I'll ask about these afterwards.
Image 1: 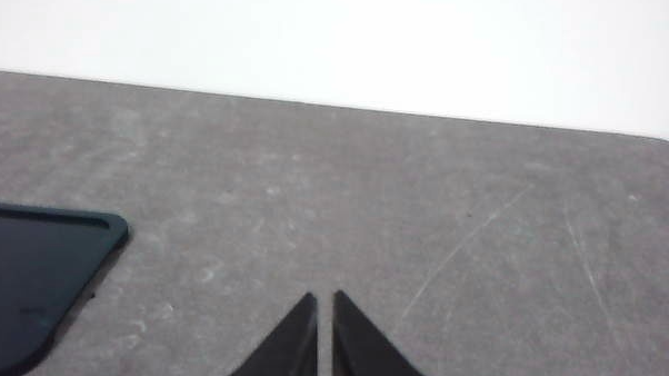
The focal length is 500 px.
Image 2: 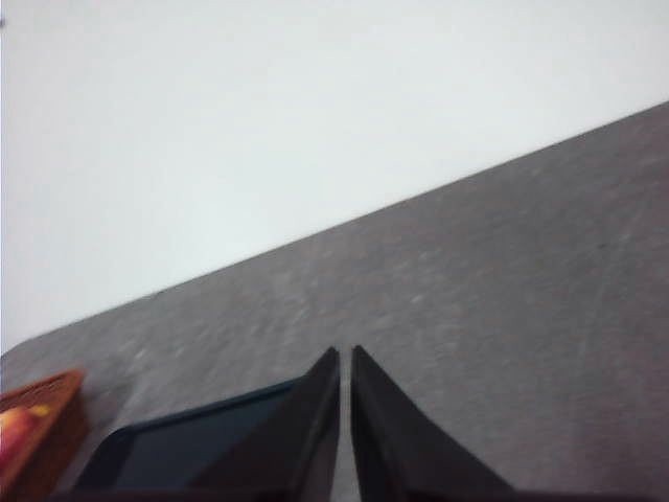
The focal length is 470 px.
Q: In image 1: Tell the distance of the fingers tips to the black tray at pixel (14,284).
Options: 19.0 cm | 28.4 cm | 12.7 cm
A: 28.4 cm
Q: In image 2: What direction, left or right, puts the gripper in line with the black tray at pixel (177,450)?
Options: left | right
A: left
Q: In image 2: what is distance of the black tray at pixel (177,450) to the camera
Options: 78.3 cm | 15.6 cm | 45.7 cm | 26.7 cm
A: 45.7 cm
